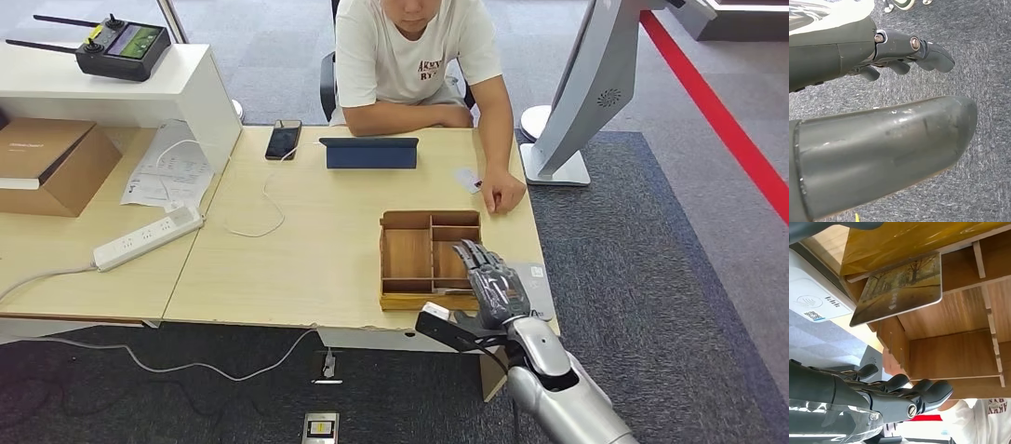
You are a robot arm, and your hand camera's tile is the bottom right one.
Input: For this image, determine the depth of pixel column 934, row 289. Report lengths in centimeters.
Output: 10.2
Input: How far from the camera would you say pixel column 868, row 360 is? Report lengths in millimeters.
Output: 1501
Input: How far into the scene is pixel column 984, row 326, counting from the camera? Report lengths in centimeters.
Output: 22.0
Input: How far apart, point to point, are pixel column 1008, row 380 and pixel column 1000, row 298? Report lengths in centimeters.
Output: 9.0
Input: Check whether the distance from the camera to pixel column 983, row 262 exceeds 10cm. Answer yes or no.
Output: Yes.
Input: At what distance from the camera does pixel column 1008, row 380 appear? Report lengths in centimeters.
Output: 21.3
